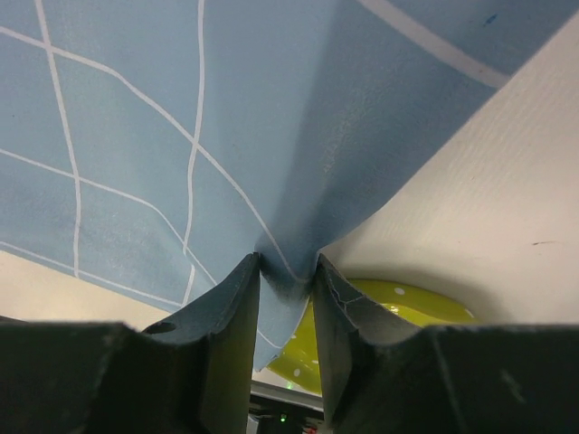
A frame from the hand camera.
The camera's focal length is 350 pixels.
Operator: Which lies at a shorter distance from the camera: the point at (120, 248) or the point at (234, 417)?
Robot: point at (234, 417)
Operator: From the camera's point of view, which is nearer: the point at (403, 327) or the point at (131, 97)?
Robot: point at (403, 327)
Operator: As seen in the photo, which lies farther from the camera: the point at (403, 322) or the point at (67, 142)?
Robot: point at (67, 142)
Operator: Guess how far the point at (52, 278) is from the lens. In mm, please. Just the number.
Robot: 329
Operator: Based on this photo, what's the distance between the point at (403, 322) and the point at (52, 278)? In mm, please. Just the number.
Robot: 355
